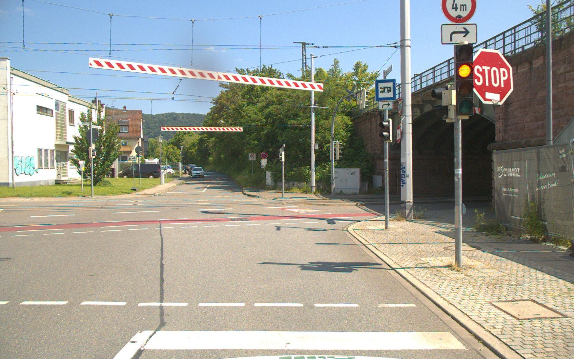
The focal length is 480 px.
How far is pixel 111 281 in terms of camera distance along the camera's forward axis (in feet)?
22.7

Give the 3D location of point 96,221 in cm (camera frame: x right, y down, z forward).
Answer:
(-624, 136, 1539)

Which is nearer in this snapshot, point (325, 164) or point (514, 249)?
point (514, 249)

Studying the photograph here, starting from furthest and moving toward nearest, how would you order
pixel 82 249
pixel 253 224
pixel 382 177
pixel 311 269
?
pixel 382 177, pixel 253 224, pixel 82 249, pixel 311 269

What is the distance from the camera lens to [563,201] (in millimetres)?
9616

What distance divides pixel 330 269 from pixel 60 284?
162 inches

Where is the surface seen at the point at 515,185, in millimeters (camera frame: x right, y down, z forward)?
(5352, 214, 11520)

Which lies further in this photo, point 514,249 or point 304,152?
point 304,152

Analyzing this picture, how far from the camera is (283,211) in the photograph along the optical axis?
19.6m

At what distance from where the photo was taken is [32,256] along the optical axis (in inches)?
353

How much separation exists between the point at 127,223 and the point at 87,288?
840 centimetres

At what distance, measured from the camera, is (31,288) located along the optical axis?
6.50m

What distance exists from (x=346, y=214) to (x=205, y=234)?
324 inches

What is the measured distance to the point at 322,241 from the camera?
38.1ft

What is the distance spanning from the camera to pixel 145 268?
792 cm

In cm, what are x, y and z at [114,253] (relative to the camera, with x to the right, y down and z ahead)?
(-347, 143, 943)

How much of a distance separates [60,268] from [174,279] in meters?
2.18

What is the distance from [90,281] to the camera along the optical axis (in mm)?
6994

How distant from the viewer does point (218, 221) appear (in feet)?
51.4

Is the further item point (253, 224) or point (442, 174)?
point (442, 174)

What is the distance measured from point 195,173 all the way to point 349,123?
38.3m

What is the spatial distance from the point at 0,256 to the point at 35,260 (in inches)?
34.1

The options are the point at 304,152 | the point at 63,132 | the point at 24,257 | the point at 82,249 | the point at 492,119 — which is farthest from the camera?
the point at 63,132
